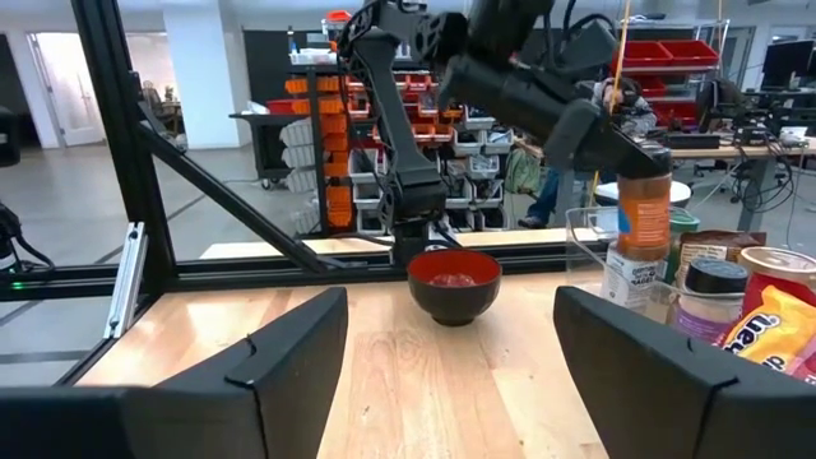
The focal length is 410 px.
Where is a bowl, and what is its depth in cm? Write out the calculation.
Pixel: (454, 304)
Endpoints: (409, 287), (499, 287)
Span in pixels = 499 - 409 = 90 px
True span ≈ 10.3 cm
Depth = focal length · true span / span in pixels = 410 · 10.3 / 90 = 46.9 cm
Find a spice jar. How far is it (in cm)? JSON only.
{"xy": [709, 304], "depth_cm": 36.0}
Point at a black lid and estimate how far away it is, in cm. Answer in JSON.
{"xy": [715, 276], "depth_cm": 35.5}
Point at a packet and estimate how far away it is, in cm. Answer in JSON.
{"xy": [718, 244], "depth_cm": 42.3}
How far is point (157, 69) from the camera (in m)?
4.845
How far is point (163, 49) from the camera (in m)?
4.814
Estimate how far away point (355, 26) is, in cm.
58.7
